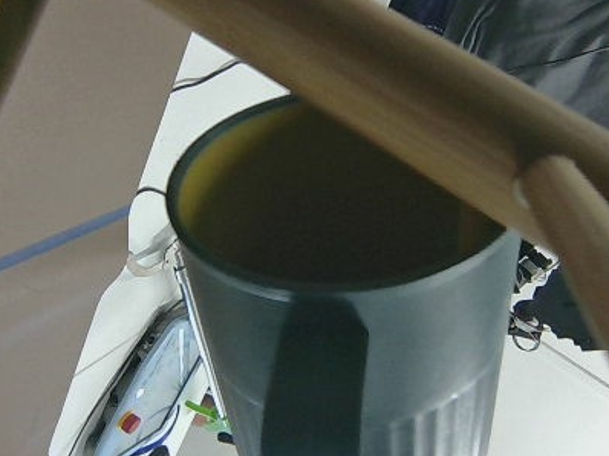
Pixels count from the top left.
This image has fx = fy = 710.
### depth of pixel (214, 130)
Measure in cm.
17.2 centimeters.

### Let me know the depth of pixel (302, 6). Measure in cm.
13.5 centimeters.

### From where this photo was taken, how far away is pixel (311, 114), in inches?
6.9 inches.

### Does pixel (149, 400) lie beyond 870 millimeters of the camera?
Yes.

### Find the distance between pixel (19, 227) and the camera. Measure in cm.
41.7 centimeters.

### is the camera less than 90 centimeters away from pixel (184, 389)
No.

